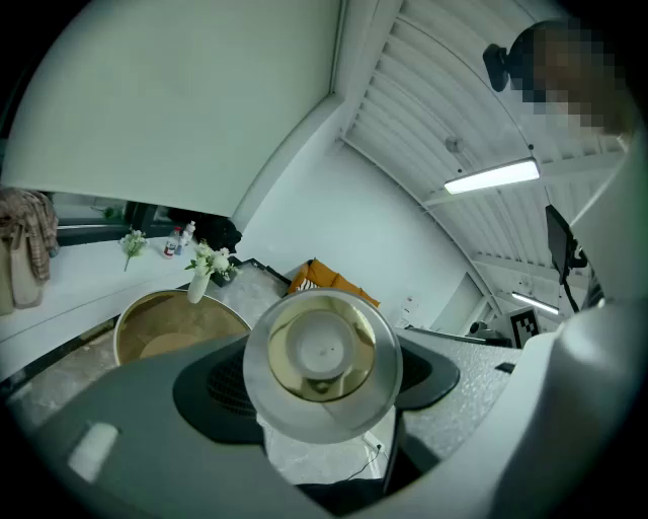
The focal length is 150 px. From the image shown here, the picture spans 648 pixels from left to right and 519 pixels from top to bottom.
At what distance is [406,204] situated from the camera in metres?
2.64

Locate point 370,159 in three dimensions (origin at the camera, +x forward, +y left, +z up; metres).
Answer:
(2.382, -0.849, 1.746)

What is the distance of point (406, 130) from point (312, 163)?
1.46m

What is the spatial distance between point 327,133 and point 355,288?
2472mm

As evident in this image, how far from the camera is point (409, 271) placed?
2.86m

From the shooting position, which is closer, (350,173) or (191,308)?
(191,308)

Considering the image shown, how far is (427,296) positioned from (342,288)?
2.10m

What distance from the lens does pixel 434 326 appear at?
10.549ft

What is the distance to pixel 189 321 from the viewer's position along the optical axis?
61.7 centimetres

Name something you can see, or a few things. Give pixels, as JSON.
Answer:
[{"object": "round container", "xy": [322, 355]}]

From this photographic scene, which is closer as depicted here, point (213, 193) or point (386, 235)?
point (213, 193)

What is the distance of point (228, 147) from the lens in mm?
853

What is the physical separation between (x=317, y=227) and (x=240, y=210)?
4.460 feet

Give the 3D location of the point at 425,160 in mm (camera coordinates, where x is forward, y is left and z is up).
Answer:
(1833, -1570, 1478)

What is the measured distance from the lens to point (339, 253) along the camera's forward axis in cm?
270.7

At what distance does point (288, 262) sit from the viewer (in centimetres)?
267.8

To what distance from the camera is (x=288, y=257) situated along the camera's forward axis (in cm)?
266.3
